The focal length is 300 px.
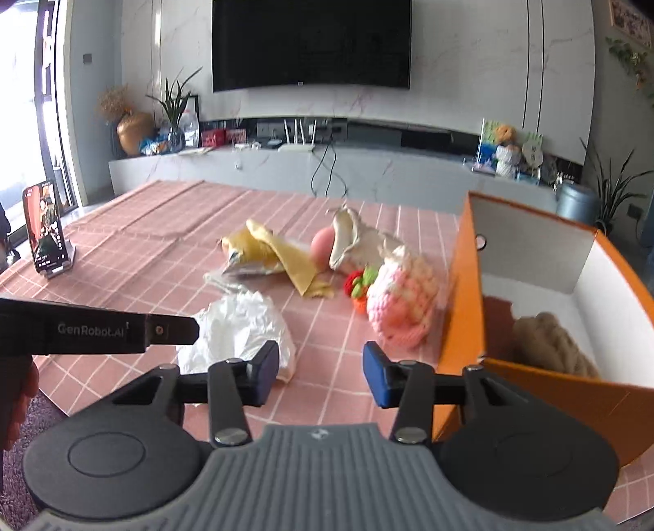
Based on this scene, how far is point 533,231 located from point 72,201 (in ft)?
9.872

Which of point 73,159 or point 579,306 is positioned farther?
point 73,159

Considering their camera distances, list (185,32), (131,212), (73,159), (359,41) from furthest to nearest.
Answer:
(73,159) → (185,32) → (359,41) → (131,212)

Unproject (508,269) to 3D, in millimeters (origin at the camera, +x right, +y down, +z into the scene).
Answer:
(264, -7, 379)

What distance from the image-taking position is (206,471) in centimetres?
4.6

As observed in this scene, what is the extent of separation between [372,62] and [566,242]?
1483 mm

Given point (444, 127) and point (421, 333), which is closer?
point (421, 333)

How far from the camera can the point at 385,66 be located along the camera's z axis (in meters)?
1.323

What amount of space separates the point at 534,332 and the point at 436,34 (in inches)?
69.02

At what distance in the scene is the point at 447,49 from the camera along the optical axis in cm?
123.9

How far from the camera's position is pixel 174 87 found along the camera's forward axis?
5.737 feet

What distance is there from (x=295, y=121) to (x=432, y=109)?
0.816 metres

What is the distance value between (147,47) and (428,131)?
2.187m

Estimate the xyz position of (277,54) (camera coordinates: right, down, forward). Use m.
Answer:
(-0.259, -1.273, 1.416)

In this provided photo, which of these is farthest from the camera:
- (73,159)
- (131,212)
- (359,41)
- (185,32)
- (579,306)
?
(73,159)

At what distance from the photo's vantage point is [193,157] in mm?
1734

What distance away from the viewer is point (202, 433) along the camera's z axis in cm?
21.0

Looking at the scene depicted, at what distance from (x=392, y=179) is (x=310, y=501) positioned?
1604 mm

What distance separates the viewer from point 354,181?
157.2 cm

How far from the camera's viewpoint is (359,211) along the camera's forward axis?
58.5 centimetres

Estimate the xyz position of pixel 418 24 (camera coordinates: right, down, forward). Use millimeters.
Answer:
(531, -1382, 1203)

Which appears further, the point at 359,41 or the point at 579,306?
the point at 359,41

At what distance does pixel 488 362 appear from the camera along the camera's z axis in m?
0.117
